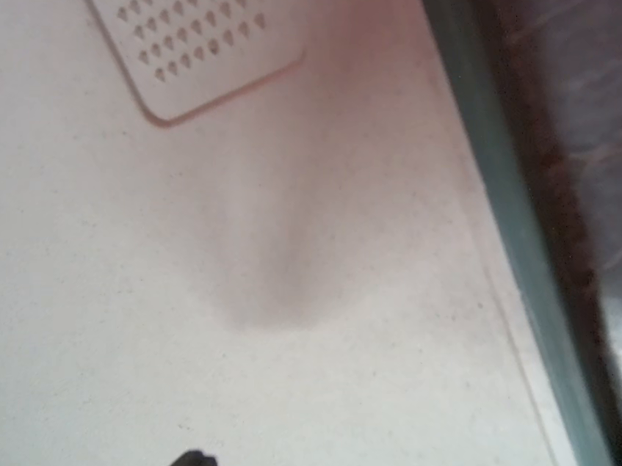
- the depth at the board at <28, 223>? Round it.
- around 6 inches
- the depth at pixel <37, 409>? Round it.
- around 8 inches
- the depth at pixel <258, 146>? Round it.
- around 4 inches
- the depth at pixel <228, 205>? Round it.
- around 4 inches
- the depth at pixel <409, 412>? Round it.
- around 4 inches
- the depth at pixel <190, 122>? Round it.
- around 4 inches
